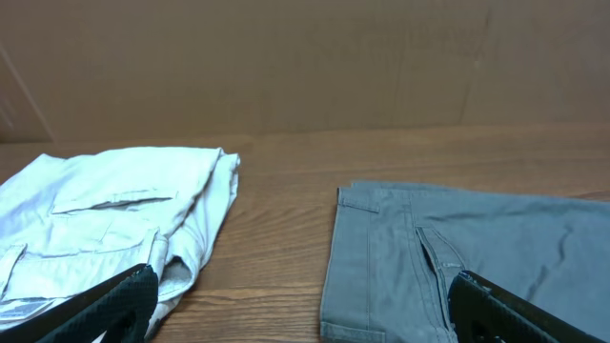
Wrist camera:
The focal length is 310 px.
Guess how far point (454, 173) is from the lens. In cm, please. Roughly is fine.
Estimated at 47 cm.

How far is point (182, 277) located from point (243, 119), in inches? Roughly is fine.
~15 in

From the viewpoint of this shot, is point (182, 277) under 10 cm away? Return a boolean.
false

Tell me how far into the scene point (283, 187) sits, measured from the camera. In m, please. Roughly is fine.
Approximately 0.44 m.

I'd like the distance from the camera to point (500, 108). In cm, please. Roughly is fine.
The depth is 62 cm.

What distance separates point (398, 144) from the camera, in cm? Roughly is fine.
It's about 56 cm away.

